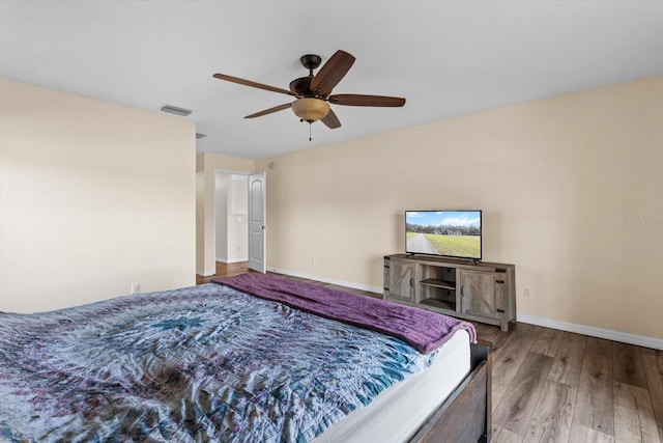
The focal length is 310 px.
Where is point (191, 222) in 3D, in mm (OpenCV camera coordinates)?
(-1898, 14, 4145)

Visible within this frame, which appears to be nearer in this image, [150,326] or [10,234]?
[150,326]

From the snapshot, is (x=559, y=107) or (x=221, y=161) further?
(x=221, y=161)

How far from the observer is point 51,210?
122 inches

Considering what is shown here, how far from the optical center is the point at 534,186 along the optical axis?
11.3ft

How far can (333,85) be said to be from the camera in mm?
2156

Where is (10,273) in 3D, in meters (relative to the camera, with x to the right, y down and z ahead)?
(-3.04, 0.49, 2.91)

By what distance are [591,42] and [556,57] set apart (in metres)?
0.24

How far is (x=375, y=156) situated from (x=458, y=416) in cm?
394

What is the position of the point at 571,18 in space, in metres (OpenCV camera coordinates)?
(1.57, -1.33, 2.01)

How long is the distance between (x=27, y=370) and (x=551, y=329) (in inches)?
164

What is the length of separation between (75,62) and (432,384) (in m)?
3.56

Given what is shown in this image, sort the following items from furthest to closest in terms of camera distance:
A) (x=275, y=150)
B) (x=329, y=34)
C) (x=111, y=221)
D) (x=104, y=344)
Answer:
(x=275, y=150), (x=111, y=221), (x=329, y=34), (x=104, y=344)

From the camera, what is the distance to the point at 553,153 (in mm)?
3312

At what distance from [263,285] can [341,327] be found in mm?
1019

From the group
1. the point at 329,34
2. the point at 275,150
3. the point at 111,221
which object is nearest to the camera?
the point at 329,34

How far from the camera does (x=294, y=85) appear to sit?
2445mm

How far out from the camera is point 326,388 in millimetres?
1050

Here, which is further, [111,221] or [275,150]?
[275,150]

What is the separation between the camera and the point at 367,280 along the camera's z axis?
4.94 m

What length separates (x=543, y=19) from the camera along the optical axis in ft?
6.64

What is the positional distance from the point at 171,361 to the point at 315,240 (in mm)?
4484

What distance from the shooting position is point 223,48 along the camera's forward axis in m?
2.38
